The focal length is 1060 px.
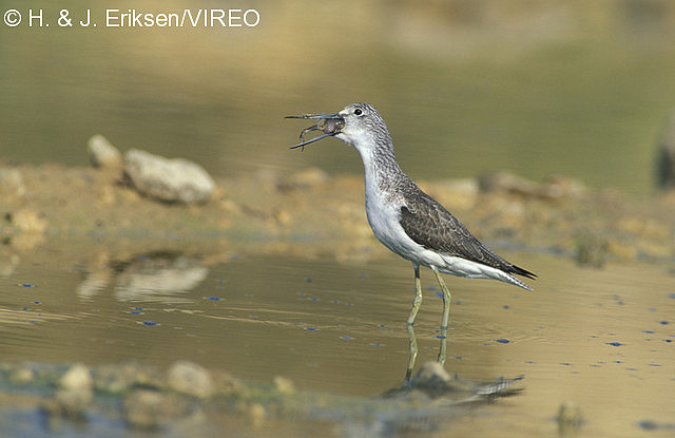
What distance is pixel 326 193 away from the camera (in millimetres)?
14898

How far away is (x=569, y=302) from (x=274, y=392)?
5206 mm

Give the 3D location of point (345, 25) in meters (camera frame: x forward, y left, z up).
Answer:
(43.12, -0.32, 7.85)

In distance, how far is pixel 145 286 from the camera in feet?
32.0

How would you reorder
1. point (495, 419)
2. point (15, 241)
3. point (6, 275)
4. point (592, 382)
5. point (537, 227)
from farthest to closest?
point (537, 227) > point (15, 241) > point (6, 275) > point (592, 382) > point (495, 419)

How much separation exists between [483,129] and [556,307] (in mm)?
13662

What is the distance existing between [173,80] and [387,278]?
1545cm

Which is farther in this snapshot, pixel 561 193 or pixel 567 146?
pixel 567 146

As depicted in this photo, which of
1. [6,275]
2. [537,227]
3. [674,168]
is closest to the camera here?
[6,275]

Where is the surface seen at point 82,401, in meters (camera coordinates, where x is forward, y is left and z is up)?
(5.91, 1.42, -1.02)

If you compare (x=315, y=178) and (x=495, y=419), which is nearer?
(x=495, y=419)

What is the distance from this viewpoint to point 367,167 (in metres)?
9.55

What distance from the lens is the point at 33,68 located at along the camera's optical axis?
24281 mm

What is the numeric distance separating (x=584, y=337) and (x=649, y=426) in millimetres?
2690

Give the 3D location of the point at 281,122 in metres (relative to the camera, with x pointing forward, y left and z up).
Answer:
(21.22, 1.13, 1.92)

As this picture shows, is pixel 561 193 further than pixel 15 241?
Yes

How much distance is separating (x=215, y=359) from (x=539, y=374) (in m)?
2.42

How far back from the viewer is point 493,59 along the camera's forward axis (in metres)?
38.2

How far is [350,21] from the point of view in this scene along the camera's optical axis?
45.1 metres

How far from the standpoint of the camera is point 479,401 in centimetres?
687

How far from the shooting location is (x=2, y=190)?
40.8 ft

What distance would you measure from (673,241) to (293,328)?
8456mm

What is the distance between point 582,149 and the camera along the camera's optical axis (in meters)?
23.3
